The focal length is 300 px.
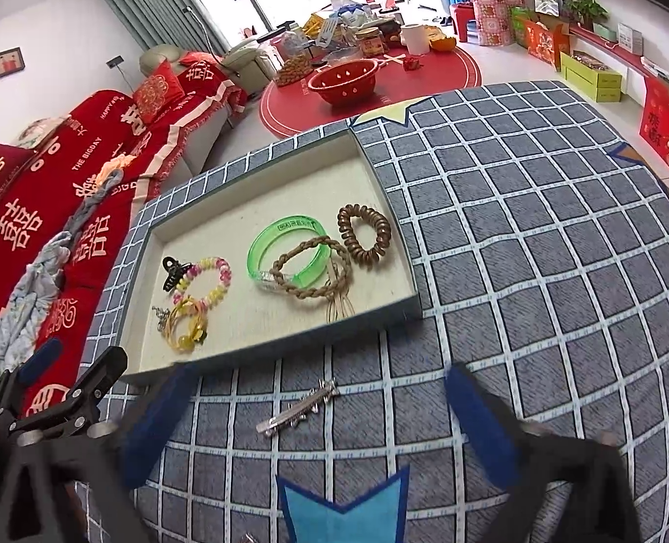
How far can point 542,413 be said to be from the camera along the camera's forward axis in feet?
0.428

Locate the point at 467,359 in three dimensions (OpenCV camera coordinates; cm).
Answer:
(8.3, 5.3, 16.8)

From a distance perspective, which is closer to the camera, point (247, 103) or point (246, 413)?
point (246, 413)

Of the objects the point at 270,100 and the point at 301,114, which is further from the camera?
the point at 270,100

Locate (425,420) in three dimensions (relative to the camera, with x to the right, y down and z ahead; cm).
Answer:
(5.4, 8.7, 15.7)

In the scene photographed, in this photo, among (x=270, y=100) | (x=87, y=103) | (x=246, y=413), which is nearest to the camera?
(x=246, y=413)

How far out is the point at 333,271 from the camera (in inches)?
9.07

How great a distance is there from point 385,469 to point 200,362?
14.8 centimetres

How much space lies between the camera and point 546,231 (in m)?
0.190

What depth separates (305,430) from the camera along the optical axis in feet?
0.583

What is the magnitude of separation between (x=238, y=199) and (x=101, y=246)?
828 mm

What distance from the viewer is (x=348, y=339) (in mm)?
205

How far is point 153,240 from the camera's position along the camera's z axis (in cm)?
34.9

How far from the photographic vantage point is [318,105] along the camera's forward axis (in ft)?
2.349

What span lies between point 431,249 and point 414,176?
0.088 m

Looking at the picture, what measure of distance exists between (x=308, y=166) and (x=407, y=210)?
12.9cm

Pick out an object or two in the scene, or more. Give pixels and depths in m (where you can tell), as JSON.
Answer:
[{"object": "green bangle", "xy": [289, 251]}, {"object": "brown coil tie", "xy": [365, 234]}, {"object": "checked cloth", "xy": [522, 239], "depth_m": 0.196}, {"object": "braided band", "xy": [311, 268]}, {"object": "shallow tray", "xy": [277, 337]}, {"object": "silver hair clip", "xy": [299, 408], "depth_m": 0.181}]

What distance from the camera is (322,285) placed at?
0.234 metres
